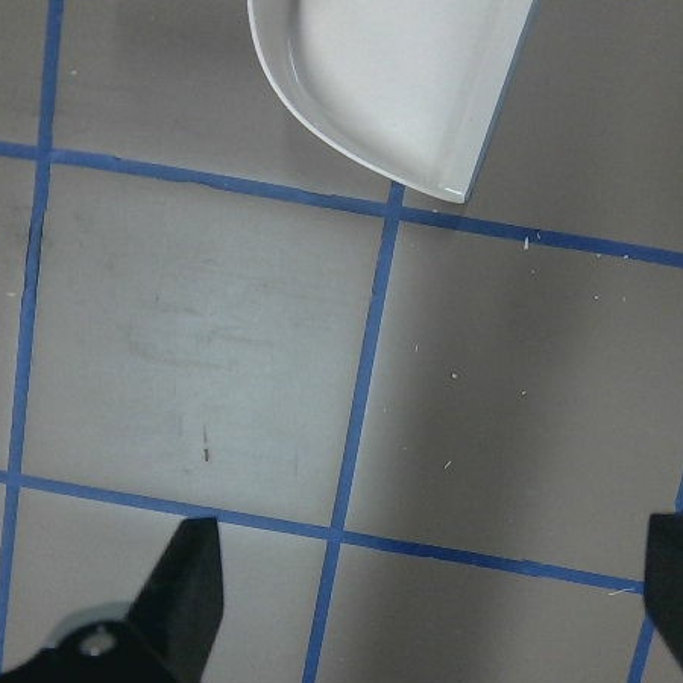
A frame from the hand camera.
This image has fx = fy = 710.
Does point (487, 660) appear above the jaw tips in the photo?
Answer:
no
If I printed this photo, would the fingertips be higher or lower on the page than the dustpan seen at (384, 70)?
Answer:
lower
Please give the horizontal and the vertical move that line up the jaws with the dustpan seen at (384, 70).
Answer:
0.7 inches left and 6.0 inches up
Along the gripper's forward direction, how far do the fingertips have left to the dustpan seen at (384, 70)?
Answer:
about 13.3 inches
